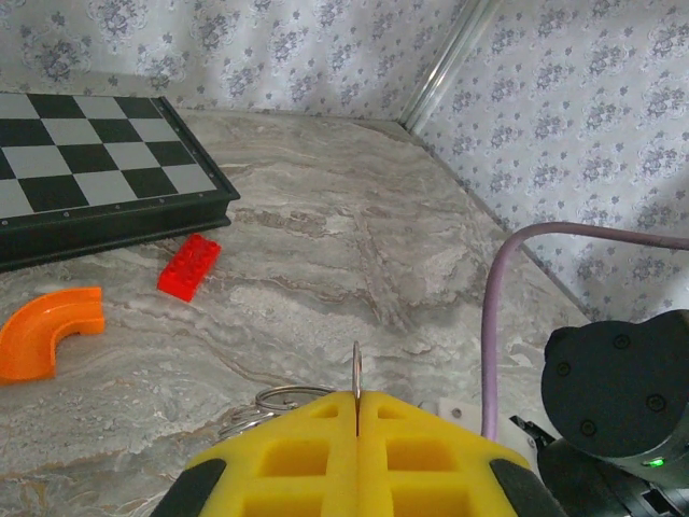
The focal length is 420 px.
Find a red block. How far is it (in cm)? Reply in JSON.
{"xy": [180, 279], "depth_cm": 37.0}
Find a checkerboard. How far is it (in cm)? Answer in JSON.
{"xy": [106, 162], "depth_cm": 39.2}
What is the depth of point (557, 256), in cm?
78.6
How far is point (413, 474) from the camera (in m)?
0.061
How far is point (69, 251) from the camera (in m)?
0.353
